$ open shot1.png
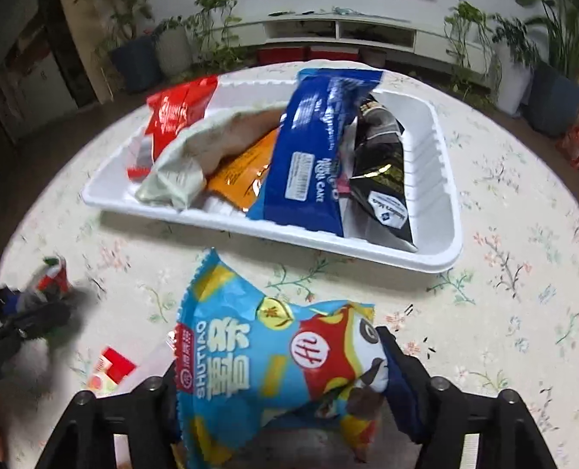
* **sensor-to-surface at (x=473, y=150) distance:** 21.1 cm.
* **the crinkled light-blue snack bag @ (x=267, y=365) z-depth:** 6.7 cm.
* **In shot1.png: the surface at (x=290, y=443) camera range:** 9.4 cm.
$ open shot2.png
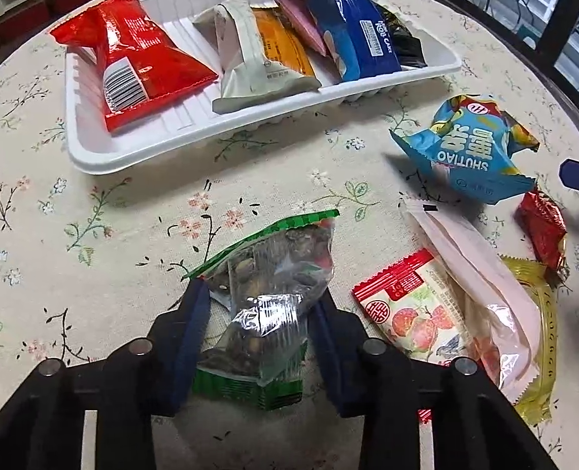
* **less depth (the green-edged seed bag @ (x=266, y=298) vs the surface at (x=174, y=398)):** The surface at (x=174, y=398).
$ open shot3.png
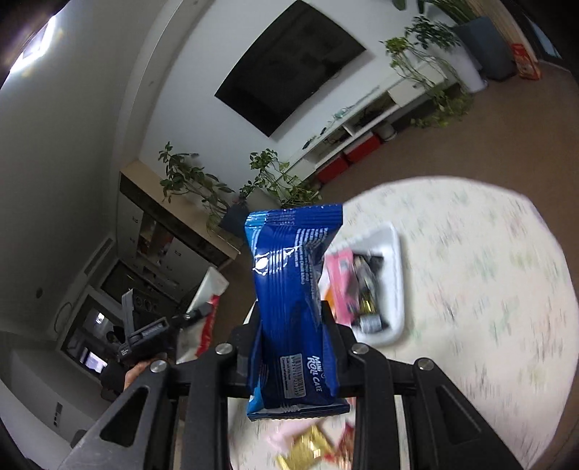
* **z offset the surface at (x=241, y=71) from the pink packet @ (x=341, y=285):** 124.5 cm.
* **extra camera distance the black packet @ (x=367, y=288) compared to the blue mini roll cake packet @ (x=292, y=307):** 17.6 cm.
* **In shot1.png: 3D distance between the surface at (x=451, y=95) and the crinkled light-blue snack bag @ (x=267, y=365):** 180.6 cm.
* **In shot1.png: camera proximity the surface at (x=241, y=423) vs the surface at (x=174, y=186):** The surface at (x=241, y=423).
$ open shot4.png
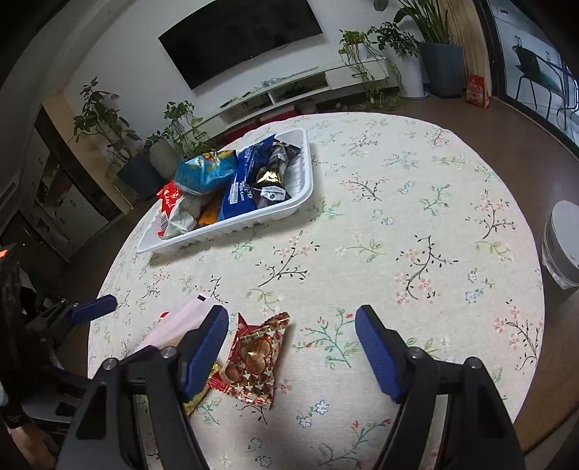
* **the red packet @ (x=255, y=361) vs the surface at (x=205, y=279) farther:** The surface at (x=205, y=279).
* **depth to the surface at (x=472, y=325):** 10.3 cm.
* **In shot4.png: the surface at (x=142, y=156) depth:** 183.3 cm.
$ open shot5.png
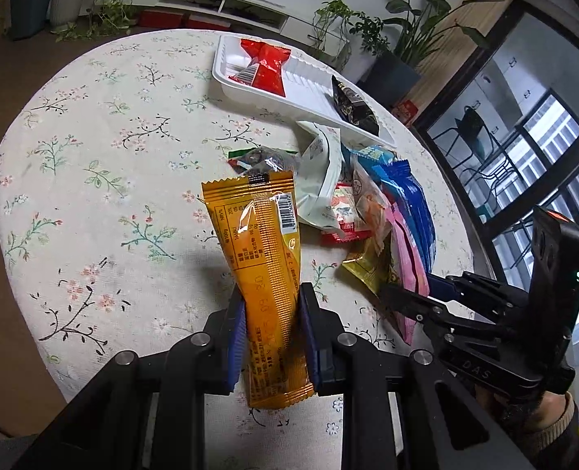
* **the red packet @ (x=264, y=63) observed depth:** 25.6 cm.
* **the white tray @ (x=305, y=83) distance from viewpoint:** 37.4 cm.
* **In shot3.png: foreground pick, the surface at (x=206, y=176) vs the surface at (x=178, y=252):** The surface at (x=206, y=176).
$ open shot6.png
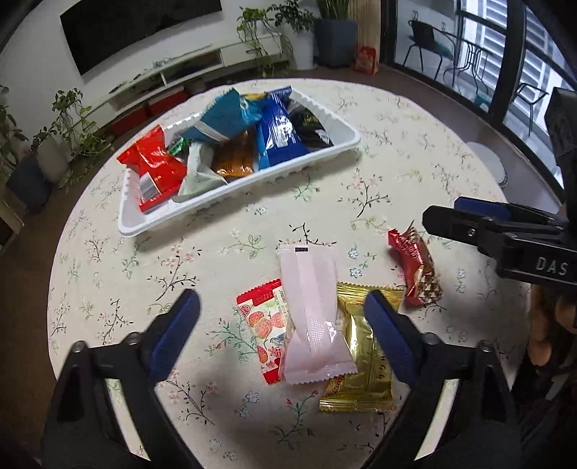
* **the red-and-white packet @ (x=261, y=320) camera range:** 16.0 cm.
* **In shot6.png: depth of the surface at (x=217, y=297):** 17.8 cm.
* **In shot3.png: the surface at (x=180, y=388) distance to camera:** 6.3 cm.
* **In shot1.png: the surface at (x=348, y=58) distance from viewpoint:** 153.3 cm.
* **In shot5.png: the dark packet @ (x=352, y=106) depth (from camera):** 34.0 cm.
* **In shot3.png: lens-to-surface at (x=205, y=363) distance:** 6.8 cm.
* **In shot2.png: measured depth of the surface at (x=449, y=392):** 6.6 cm.
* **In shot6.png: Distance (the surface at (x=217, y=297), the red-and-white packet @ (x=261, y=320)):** 4.4 cm.
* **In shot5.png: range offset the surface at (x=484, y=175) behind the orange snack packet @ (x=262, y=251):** 196.9 cm.
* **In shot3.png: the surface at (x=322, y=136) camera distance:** 172.2 cm.
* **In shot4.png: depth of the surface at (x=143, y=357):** 10.4 cm.
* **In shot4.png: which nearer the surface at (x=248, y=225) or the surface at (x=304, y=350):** The surface at (x=304, y=350).
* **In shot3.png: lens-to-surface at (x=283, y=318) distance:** 9.8 cm.
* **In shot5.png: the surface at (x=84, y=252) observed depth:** 11.2 cm.
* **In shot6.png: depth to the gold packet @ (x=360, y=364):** 12.0 cm.
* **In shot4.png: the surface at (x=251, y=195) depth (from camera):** 23.7 cm.
